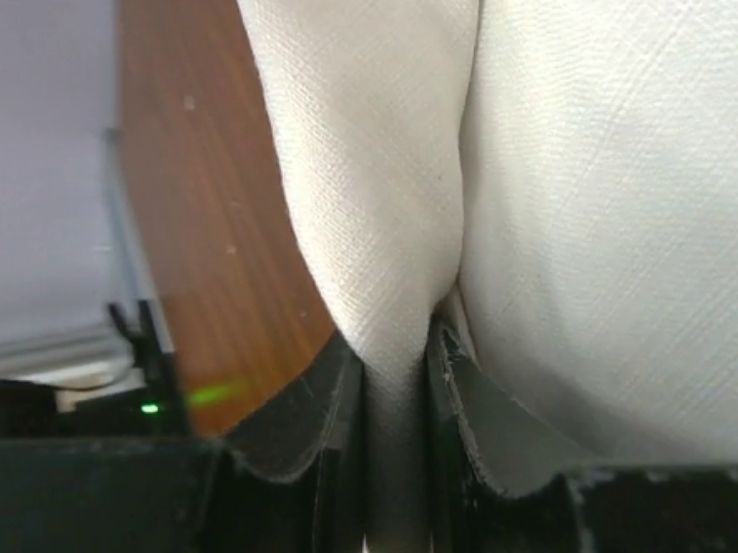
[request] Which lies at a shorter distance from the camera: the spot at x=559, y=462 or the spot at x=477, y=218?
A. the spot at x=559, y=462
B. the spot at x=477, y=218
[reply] A. the spot at x=559, y=462
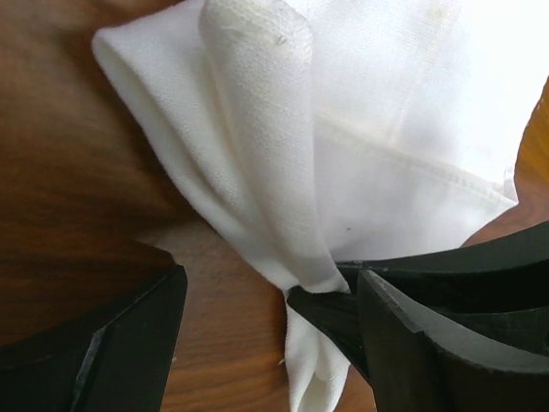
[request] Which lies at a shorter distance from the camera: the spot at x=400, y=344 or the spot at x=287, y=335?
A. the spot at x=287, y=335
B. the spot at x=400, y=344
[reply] B. the spot at x=400, y=344
